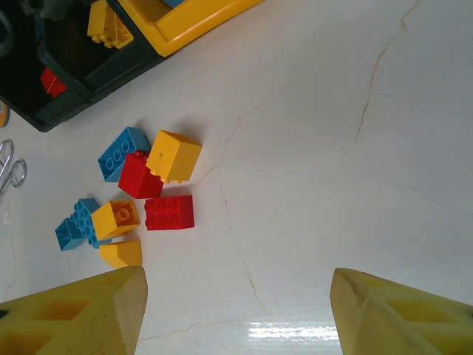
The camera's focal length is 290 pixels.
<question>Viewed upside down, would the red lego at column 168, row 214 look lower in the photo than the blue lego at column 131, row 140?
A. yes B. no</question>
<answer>B</answer>
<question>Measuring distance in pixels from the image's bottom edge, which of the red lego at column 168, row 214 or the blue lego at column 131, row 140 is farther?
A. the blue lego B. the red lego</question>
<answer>A</answer>
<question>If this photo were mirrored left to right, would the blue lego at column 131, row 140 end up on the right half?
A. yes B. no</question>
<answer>A</answer>
